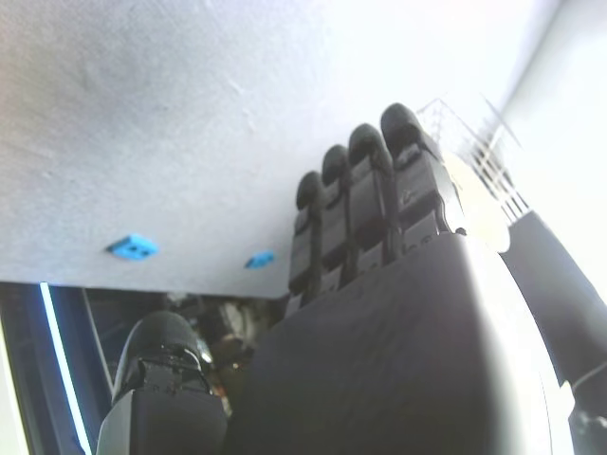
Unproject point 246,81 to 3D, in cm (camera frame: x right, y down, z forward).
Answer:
(-5.5, -11.3, 22.0)

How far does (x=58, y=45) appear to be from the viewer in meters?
0.147

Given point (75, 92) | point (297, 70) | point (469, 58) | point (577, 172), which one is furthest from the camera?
point (577, 172)

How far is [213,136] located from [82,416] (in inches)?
19.08

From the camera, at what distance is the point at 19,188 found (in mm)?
204

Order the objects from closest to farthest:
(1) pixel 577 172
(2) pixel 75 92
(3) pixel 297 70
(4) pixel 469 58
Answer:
(2) pixel 75 92 < (3) pixel 297 70 < (4) pixel 469 58 < (1) pixel 577 172

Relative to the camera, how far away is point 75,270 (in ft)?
1.035

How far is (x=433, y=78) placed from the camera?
12.87 inches

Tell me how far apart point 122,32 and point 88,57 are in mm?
22

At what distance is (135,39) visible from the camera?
16.2 centimetres

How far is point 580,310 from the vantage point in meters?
0.595

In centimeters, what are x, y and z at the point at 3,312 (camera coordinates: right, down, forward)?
(-46.7, 10.2, 44.0)

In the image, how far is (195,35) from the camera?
0.176m

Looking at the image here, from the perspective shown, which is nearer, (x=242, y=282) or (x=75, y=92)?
(x=75, y=92)

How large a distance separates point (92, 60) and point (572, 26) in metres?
0.466

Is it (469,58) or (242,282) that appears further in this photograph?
(242,282)

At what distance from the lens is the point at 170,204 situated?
299 mm

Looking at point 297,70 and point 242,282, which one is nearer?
point 297,70

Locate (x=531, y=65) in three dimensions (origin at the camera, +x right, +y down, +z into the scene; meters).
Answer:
(0.276, -0.235, 0.410)

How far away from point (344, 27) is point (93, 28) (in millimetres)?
154

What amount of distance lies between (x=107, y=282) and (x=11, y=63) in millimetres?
283

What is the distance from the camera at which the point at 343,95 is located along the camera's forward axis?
0.926 feet

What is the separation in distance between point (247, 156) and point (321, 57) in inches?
4.28
